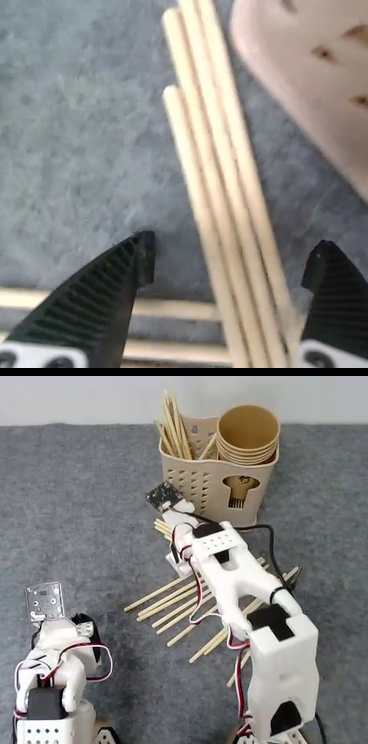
Along the viewing direction, how far away is point [34, 208]? Round it. Answer: approx. 5 inches
Estimate how far from the lens point [212, 41] is. Round it. Answer: approx. 5 inches
Kindly provide the distance between point [34, 208] and point [249, 257]. Round it. Answer: approx. 3 inches
